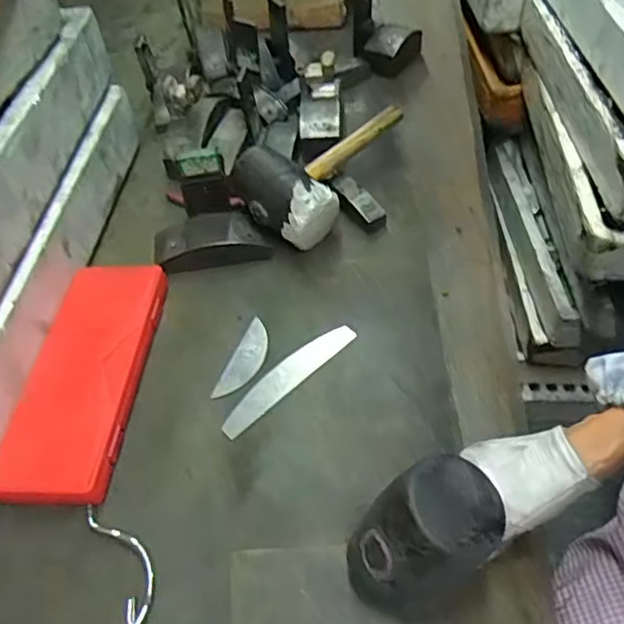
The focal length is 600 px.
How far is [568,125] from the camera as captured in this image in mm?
914

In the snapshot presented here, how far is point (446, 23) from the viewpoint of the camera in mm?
1150

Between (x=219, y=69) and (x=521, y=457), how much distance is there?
0.781 meters

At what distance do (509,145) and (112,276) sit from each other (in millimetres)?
1099

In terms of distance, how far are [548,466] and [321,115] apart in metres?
0.541

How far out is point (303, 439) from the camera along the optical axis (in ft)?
1.736

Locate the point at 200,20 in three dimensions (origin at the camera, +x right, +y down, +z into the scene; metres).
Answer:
(-0.188, -0.489, 1.012)

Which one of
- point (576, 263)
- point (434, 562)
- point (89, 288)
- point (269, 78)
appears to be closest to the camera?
point (434, 562)

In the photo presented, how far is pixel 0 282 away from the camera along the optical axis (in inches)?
20.86

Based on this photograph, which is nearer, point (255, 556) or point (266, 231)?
point (255, 556)

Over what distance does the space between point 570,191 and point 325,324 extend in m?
0.488

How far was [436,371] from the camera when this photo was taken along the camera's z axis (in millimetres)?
565

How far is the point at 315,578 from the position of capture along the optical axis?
452 mm

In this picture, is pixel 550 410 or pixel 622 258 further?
pixel 550 410

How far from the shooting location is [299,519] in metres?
0.480

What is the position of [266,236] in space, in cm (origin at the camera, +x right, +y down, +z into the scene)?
(-5.2, -8.5, 67.9)

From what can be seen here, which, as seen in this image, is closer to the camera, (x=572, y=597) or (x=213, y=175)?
(x=572, y=597)

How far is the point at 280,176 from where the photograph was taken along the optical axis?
65.1cm

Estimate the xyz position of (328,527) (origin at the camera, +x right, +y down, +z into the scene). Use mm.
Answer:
(13, 169, 474)

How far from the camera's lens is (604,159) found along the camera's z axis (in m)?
0.787

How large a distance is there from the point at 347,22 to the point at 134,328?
728mm

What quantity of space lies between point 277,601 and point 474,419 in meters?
0.222

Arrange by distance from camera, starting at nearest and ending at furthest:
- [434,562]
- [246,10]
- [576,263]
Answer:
[434,562], [576,263], [246,10]
